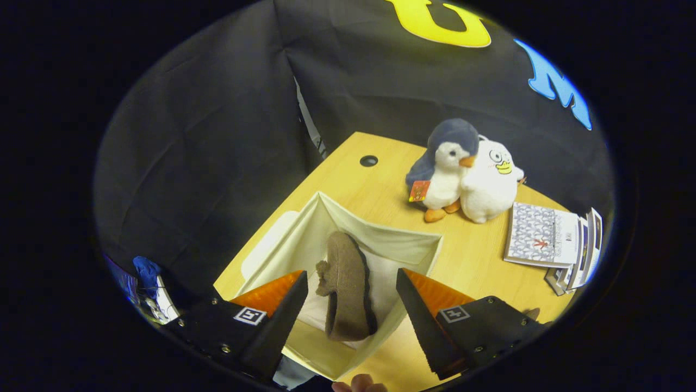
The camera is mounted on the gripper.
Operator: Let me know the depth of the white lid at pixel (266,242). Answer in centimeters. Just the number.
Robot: 44
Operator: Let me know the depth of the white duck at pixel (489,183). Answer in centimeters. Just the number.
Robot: 26
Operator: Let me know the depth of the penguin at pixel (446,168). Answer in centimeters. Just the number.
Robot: 28
